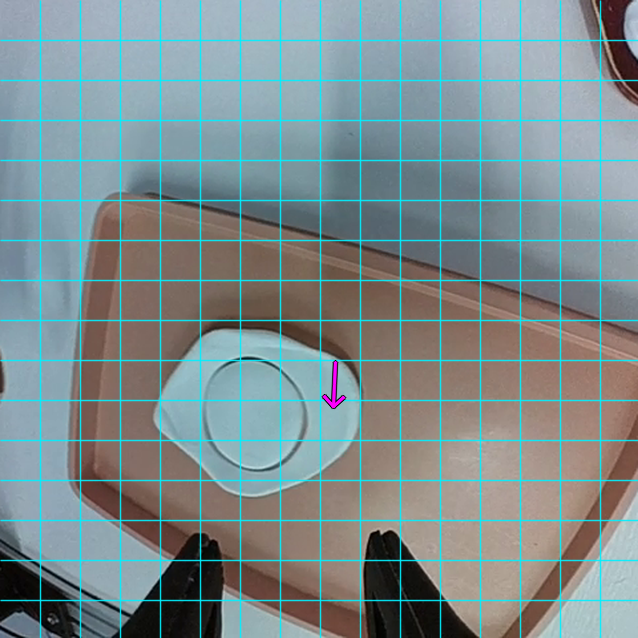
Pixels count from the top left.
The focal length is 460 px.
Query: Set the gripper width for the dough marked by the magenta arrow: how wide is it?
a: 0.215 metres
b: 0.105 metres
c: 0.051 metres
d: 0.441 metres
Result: b
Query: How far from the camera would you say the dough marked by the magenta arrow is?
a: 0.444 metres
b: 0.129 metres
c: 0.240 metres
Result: c
